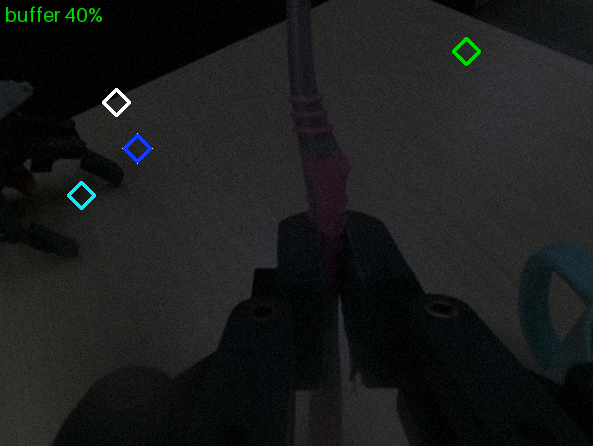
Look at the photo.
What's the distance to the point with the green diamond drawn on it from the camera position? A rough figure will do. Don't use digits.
forty-three centimetres
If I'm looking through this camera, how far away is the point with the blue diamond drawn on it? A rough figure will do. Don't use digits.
forty-two centimetres
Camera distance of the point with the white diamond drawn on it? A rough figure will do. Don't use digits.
forty-nine centimetres
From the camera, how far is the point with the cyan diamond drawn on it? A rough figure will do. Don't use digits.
thirty-nine centimetres
